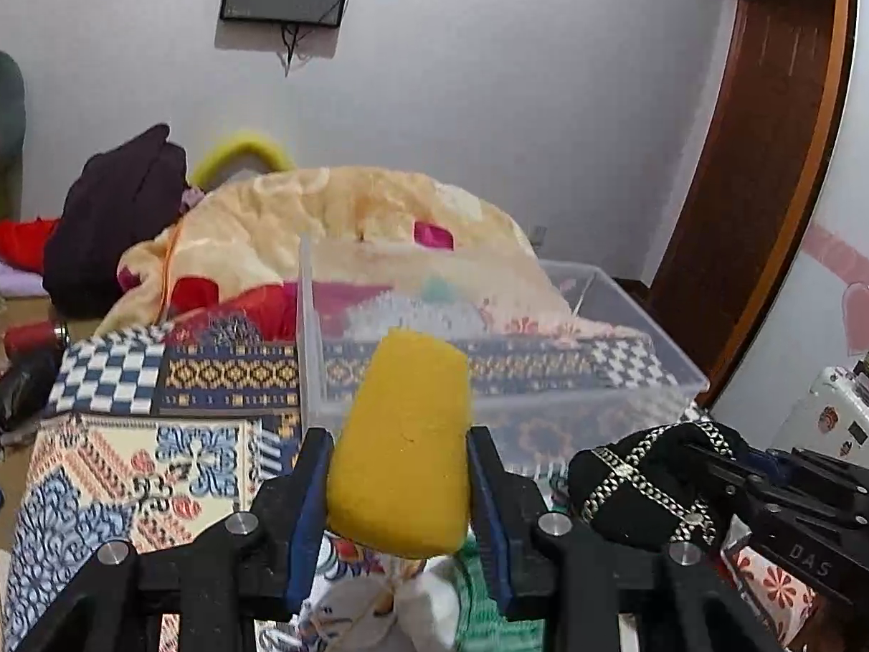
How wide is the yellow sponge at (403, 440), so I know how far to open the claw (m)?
Something like 0.033 meters.

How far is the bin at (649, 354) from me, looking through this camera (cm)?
29.7 centimeters from the camera.

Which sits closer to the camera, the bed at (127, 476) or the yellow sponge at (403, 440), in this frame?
It's the yellow sponge.

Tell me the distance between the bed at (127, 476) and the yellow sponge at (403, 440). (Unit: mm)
Roughly 187 millimeters in a straight line.

